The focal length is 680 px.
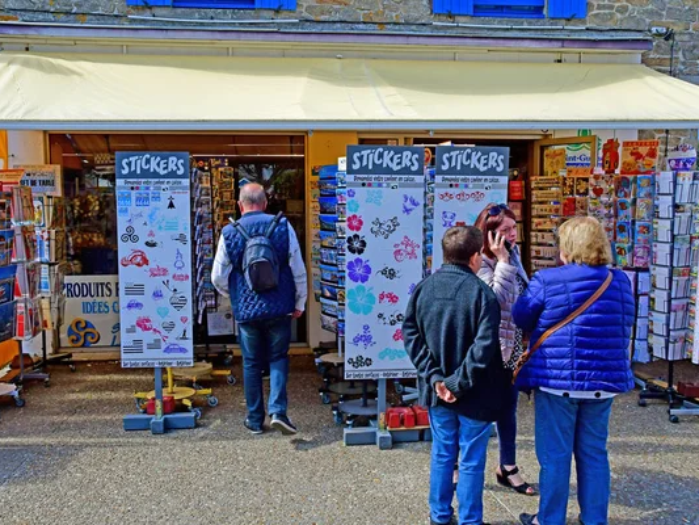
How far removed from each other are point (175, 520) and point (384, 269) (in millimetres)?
2116

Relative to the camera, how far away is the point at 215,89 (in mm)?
6104

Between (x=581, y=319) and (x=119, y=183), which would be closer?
(x=581, y=319)

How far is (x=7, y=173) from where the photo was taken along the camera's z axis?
654 cm

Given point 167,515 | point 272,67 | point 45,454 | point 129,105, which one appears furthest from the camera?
point 272,67

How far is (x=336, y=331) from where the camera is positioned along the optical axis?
19.8 ft

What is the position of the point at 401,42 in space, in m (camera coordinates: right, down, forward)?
(0.55, -2.31, 7.16)

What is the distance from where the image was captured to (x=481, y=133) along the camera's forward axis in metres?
7.74

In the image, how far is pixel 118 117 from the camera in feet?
17.7

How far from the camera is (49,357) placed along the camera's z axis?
720 centimetres

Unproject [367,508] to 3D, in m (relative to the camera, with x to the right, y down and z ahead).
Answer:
(0.11, 1.43, 3.96)

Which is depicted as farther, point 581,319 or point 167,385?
point 167,385

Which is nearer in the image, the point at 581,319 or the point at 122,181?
the point at 581,319

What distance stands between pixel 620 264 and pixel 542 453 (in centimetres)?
358

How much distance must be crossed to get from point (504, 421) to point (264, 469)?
63.1 inches

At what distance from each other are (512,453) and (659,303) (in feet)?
8.43

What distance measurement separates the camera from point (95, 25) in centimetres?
679

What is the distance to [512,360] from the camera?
12.4 feet

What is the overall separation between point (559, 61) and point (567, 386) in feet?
17.3

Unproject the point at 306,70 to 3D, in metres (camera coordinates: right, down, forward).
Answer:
(-0.43, -1.91, 6.75)

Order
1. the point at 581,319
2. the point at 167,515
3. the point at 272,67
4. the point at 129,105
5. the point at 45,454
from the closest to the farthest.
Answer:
the point at 581,319 < the point at 167,515 < the point at 45,454 < the point at 129,105 < the point at 272,67

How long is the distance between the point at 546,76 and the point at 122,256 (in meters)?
4.57

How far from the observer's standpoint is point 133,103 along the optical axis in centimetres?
569
